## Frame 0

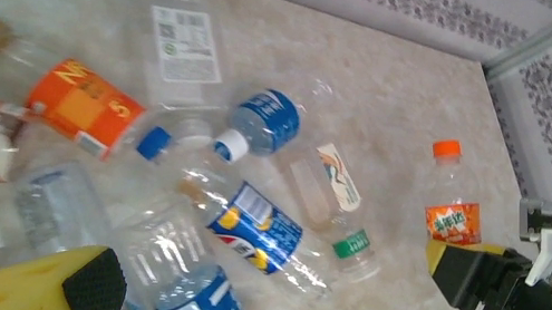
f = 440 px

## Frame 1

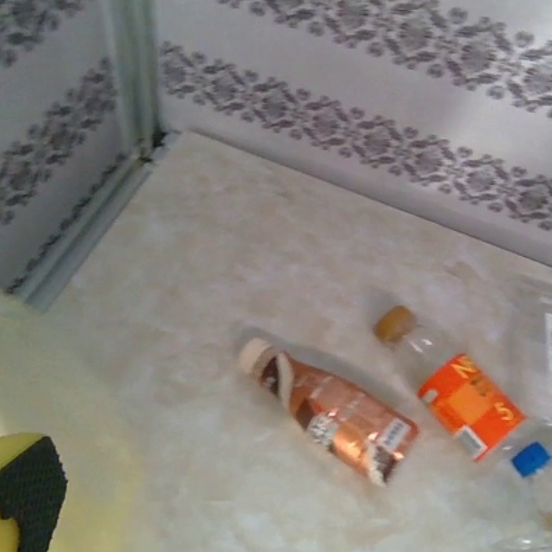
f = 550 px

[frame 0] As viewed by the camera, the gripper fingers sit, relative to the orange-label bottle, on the right.
